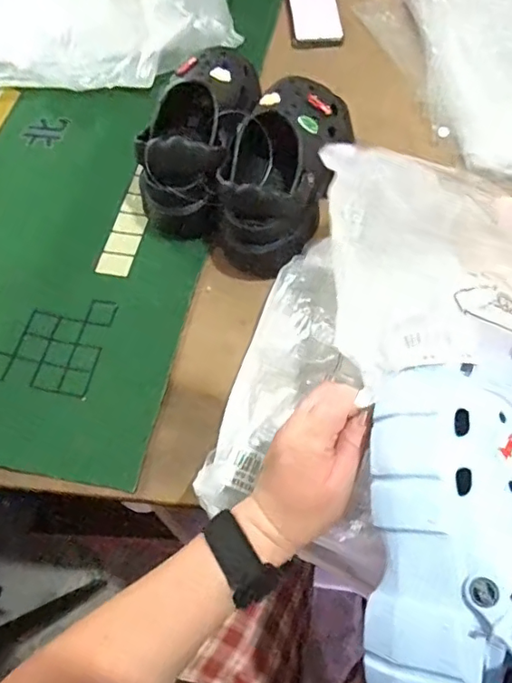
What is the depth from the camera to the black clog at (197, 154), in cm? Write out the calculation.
Edge pixels: (225, 48), (159, 233)
Real size parallel to the image plane ≈ 23.3 cm
Size in the image = sqrt((225 - 159)^2 + (233 - 48)^2) = 196 px
Focal length ≈ 550 px
Distance = focal length * real size / size in the image = 550 * 23.3 / 196 = 65.4 cm
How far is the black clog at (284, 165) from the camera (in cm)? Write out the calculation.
Edge pixels: (318, 82), (238, 271)
Real size parallel to the image plane ≈ 23.3 cm
Size in the image = sqrt((318 - 238)^2 + (271 - 82)^2) = 205 px
Distance = focal length * real size / size in the image = 550 * 23.3 / 205 = 62.5 cm
